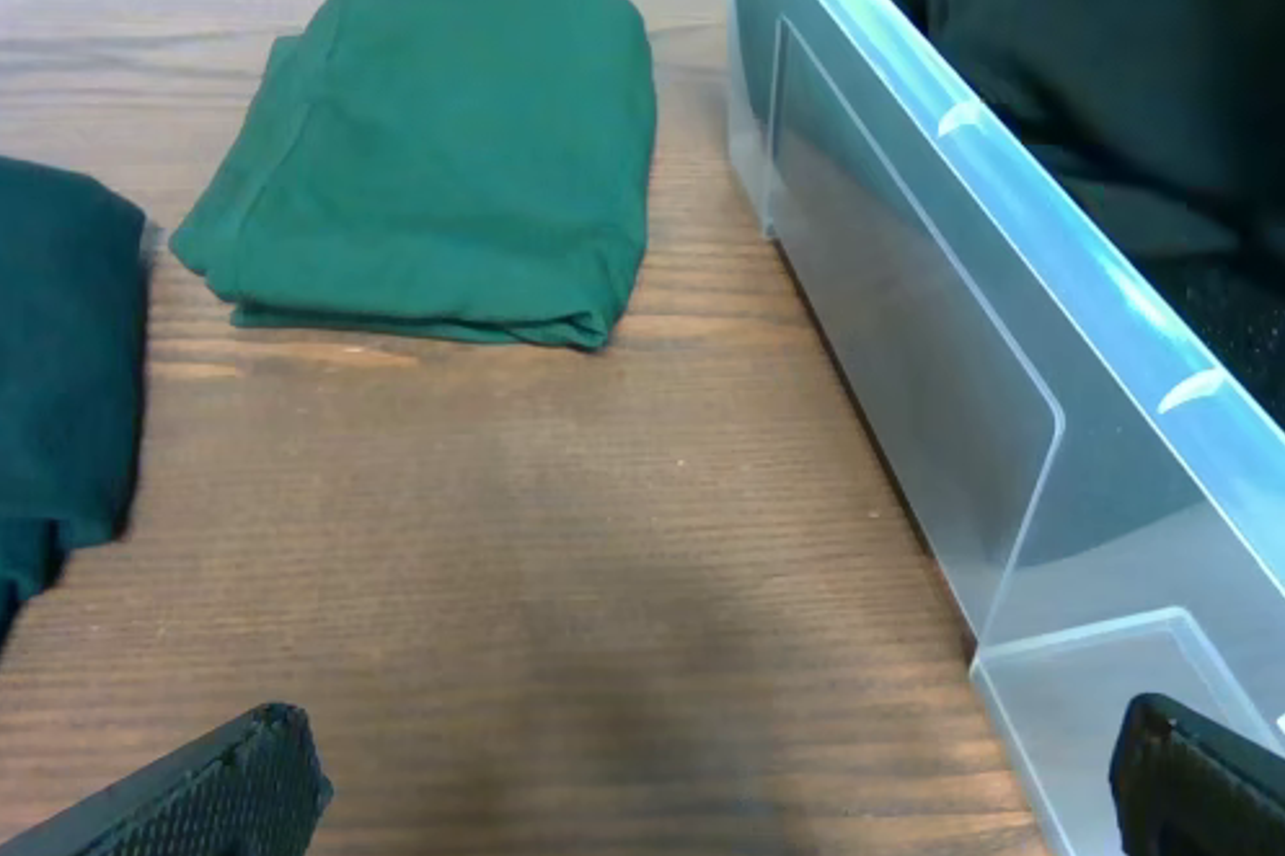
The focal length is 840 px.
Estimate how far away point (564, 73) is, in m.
0.381
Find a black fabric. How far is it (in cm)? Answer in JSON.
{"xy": [3, 262], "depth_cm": 27.0}
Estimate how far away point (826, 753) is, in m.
0.219
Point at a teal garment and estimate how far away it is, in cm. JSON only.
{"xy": [422, 200], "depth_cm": 31.6}
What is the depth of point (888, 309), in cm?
23.8
